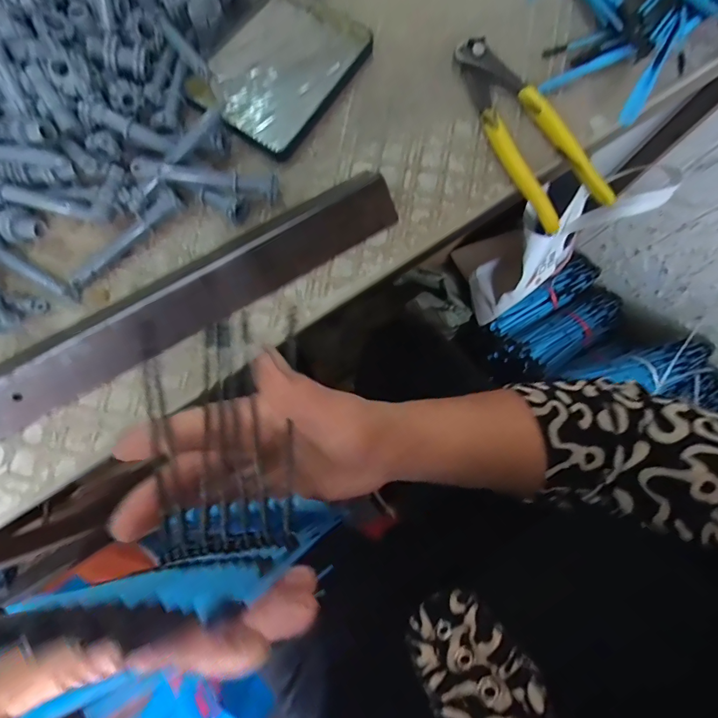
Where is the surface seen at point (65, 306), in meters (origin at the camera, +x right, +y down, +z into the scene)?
(-0.206, -0.037, 0.293)

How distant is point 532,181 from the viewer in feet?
0.994

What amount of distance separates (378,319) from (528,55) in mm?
634

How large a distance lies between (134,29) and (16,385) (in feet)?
0.859

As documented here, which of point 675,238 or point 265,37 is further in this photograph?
point 675,238

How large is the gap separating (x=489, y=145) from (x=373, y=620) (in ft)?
1.497

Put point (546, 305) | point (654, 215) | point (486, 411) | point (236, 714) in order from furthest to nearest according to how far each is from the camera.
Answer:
point (546, 305), point (654, 215), point (236, 714), point (486, 411)

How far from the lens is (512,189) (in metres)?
0.314

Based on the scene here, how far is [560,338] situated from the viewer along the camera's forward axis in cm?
86.4

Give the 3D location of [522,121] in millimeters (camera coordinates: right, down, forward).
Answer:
(128, -186, 327)

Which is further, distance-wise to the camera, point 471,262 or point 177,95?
point 471,262

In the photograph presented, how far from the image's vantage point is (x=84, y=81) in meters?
0.276

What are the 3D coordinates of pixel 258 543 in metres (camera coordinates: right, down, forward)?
(-0.046, 0.084, 0.189)

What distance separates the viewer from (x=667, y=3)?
315 mm

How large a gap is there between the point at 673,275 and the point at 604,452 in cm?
72.4

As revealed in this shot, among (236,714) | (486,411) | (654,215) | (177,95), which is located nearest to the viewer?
(486,411)

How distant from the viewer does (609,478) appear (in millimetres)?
268

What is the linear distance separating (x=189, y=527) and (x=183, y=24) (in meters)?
0.357

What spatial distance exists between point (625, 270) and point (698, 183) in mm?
241

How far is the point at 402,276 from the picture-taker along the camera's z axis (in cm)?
92.6

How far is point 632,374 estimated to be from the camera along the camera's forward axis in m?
0.755

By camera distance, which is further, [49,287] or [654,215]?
[654,215]

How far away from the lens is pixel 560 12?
13.47 inches
